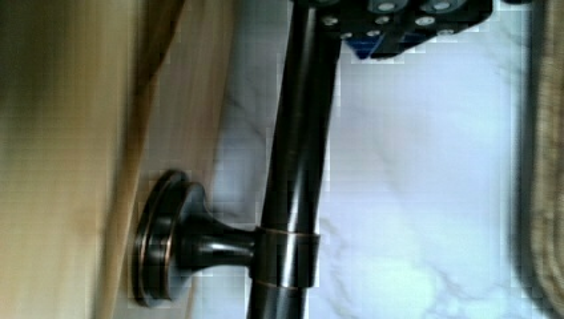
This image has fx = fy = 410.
<question>Quick one: depth of the spot at pixel (x=387, y=217)?
[A] 9.3 in
[B] 4.8 in</question>
<answer>[A] 9.3 in</answer>
<question>So how far is the spot at pixel (x=341, y=113) from the spot at pixel (x=468, y=83)?
[A] 6.2 in
[B] 3.1 in</question>
<answer>[B] 3.1 in</answer>
<question>Based on this photo, what's the distance between the spot at pixel (x=262, y=21) and the spot at pixel (x=254, y=194)?
[A] 8.0 in
[B] 4.2 in</question>
<answer>[B] 4.2 in</answer>
<question>Can you estimate how far the spot at pixel (x=526, y=229) is from the spot at pixel (x=367, y=262)?
[A] 1.8 in
[B] 3.4 in</question>
<answer>[B] 3.4 in</answer>
<question>Does the gap between the lens and the spot at pixel (x=468, y=83) exceed 4 in?
[A] Yes
[B] No</question>
<answer>[A] Yes</answer>
